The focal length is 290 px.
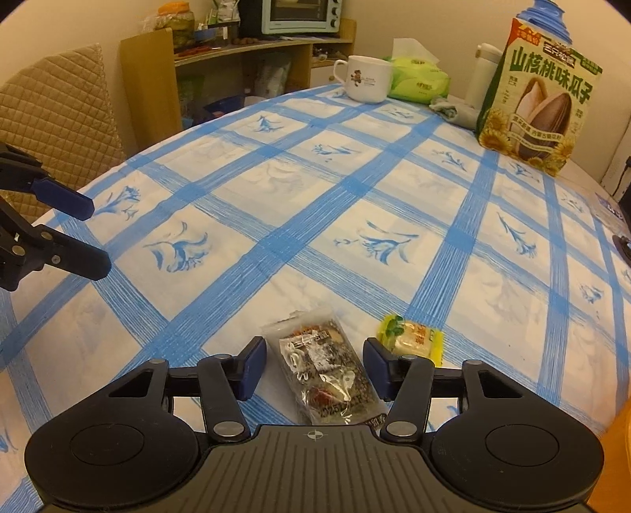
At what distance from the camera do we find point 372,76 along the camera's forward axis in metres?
0.426

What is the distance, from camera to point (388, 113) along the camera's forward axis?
1.473 feet

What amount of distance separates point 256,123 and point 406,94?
1.102ft

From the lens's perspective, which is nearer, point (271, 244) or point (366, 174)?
point (271, 244)

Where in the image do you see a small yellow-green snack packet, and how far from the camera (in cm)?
[412,339], 16.6 cm

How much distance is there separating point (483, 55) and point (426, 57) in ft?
0.476

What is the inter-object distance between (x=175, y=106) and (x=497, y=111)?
2.518 feet

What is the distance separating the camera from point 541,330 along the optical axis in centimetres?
18.7

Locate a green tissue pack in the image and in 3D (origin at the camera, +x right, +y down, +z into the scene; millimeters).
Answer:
(418, 79), at (210, -392, 479)

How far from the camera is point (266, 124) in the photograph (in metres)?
0.375

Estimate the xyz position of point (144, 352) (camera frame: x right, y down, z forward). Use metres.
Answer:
(-0.107, 0.049, 0.157)

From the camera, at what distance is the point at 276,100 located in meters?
0.447

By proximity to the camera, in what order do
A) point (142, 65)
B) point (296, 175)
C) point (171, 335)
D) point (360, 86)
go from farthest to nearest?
point (142, 65)
point (360, 86)
point (296, 175)
point (171, 335)

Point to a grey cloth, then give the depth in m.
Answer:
[454,111], 0.438 m

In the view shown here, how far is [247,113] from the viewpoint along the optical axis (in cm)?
40.3

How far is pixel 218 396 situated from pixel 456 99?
29.28 inches

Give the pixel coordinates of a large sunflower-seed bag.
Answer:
(540, 95)

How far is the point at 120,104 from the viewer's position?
788 mm

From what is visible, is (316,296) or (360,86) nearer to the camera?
(316,296)

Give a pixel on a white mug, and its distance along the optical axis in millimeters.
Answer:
[367,79], 431 millimeters

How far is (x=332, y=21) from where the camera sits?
0.940 m

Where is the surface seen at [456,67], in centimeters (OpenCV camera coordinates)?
(55.4, -80.8, 85.3)
